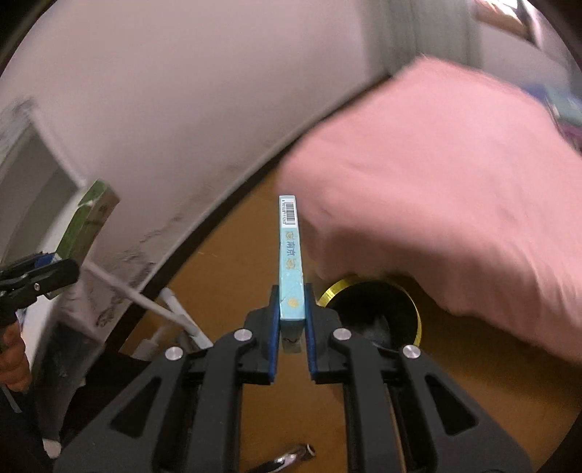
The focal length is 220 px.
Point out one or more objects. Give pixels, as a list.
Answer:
- light blue cigarette pack (291,262)
- green pack (91,222)

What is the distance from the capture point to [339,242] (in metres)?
0.437

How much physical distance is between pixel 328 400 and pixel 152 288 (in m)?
0.881

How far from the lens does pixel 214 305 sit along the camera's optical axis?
837 millimetres

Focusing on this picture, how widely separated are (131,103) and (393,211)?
90.1 cm

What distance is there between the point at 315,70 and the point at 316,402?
1.711 metres

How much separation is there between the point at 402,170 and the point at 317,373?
477 millimetres

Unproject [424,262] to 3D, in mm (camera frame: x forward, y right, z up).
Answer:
(344, 233, -41)

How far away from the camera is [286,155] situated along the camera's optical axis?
50.73 inches

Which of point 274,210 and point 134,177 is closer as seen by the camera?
point 134,177

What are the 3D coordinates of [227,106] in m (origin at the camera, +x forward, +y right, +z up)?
(0.866, -0.300, 0.608)

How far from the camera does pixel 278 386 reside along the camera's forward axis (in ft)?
1.991

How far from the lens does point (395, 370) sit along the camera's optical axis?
0.204 feet

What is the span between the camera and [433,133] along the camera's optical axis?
49.1 cm

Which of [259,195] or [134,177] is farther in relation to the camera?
[259,195]

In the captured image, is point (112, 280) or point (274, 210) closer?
point (112, 280)

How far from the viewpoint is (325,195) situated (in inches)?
17.55

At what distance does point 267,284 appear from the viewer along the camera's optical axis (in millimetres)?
836
